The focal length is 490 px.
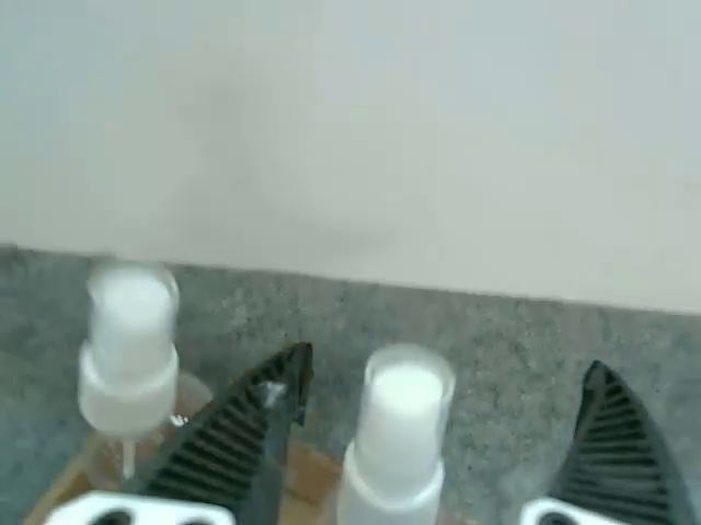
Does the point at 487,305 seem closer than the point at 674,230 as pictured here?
No

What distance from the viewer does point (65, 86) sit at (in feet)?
0.76

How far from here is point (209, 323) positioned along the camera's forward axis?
0.28 meters

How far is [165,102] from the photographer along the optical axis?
0.23m

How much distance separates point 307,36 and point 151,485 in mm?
177

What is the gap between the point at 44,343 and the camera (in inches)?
10.49

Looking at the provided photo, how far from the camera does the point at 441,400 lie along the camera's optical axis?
0.10 meters

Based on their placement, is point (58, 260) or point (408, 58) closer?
point (408, 58)

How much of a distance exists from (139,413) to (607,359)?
0.780 feet

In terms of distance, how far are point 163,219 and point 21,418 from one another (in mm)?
122

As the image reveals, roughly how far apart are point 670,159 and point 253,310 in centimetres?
22.3

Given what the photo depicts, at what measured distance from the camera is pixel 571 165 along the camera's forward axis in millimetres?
230

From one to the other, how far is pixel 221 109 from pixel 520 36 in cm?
13.3

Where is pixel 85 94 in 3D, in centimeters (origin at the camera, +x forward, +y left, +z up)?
(23.2, 13.0, 7.9)

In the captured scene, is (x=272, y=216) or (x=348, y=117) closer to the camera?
(x=348, y=117)

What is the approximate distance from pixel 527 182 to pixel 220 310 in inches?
7.08

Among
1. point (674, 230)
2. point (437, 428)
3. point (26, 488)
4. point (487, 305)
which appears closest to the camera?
point (437, 428)

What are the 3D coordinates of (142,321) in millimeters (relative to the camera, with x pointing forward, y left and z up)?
(107, 48, -13)

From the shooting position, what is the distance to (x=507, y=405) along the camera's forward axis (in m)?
0.25

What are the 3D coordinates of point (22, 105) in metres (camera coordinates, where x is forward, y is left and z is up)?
(0.240, 0.166, 0.077)

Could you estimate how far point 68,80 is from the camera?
8.96 inches

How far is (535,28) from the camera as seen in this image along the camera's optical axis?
18.9cm

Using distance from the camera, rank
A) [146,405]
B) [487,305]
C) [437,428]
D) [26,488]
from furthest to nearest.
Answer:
[487,305] → [26,488] → [146,405] → [437,428]
